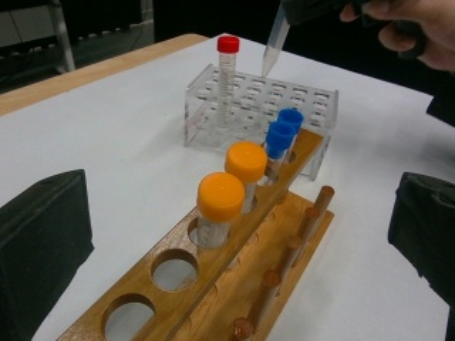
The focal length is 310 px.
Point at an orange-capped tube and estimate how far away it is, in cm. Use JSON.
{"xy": [219, 201], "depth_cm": 13.2}
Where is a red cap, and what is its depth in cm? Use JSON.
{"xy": [228, 43], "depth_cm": 28.3}
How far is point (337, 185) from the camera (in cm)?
33.3
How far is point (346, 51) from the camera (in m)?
0.94
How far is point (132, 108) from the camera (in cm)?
42.7
